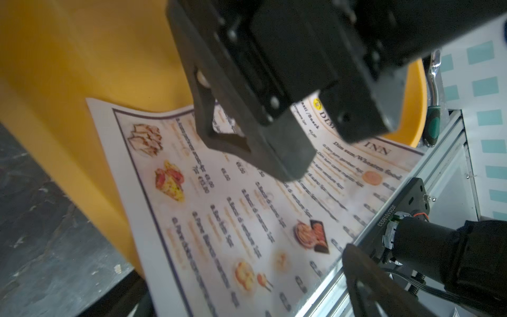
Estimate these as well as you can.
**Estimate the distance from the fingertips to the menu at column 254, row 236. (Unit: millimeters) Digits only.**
10

